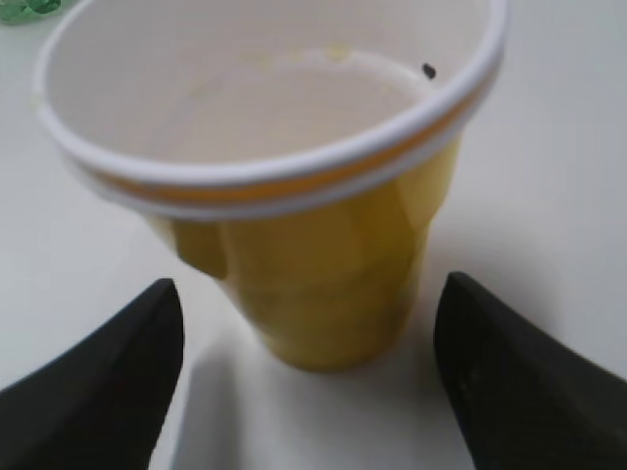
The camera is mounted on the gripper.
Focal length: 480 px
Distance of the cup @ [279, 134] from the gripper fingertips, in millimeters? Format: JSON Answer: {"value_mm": 47}
